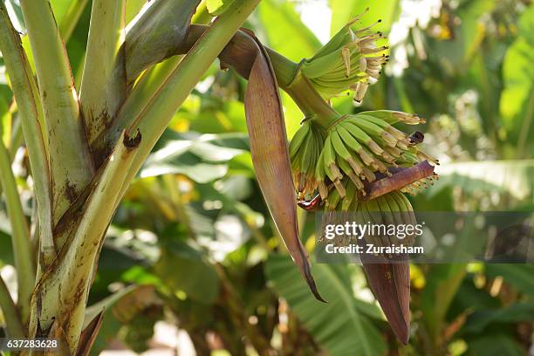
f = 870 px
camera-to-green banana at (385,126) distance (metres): 1.3
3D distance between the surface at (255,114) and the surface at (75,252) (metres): 0.3
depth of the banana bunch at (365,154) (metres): 1.2
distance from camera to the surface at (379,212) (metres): 1.3
